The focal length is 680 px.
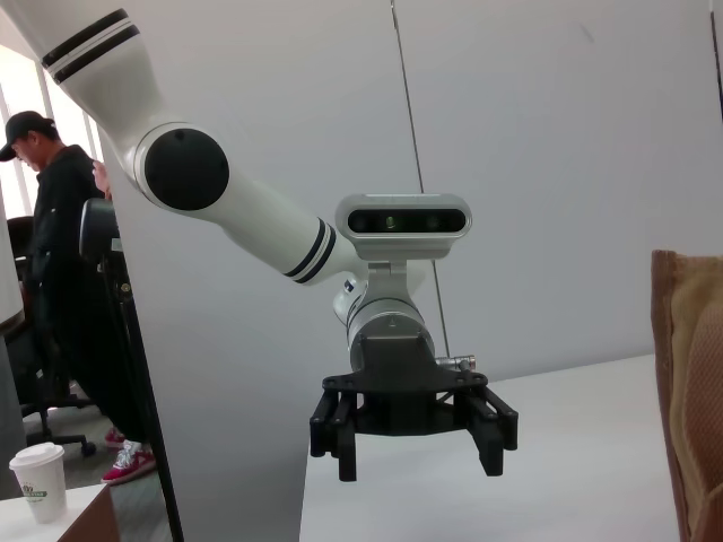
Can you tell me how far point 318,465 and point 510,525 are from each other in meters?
0.242

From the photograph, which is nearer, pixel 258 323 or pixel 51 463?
pixel 258 323

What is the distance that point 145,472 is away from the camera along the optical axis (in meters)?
2.376

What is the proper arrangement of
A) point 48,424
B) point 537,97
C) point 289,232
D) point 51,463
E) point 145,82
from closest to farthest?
point 145,82, point 289,232, point 537,97, point 51,463, point 48,424

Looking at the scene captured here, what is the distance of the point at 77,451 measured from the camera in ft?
8.748

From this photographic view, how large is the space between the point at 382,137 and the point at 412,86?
0.240 ft

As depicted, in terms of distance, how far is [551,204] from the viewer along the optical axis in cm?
89.3

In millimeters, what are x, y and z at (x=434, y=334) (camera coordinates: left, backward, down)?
(-85, -894, 82)

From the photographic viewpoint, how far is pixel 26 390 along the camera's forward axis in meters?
2.672

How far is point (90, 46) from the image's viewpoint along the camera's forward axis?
0.428 meters

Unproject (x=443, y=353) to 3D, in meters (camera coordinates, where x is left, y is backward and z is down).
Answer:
(-0.097, -0.898, 0.107)

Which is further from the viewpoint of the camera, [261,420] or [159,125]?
[261,420]

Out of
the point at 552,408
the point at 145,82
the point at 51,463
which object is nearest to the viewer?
the point at 145,82

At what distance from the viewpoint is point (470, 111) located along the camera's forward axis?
2.851ft

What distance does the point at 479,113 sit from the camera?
870mm

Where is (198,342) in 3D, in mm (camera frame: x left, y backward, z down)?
(221, -885, 91)

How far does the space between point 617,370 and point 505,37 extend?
17.26 inches

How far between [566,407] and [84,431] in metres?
2.601

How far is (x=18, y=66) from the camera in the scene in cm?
345.8

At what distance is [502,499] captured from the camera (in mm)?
568

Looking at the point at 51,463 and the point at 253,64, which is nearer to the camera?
the point at 253,64

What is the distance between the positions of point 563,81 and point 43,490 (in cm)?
103.5

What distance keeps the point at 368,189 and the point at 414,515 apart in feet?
1.422
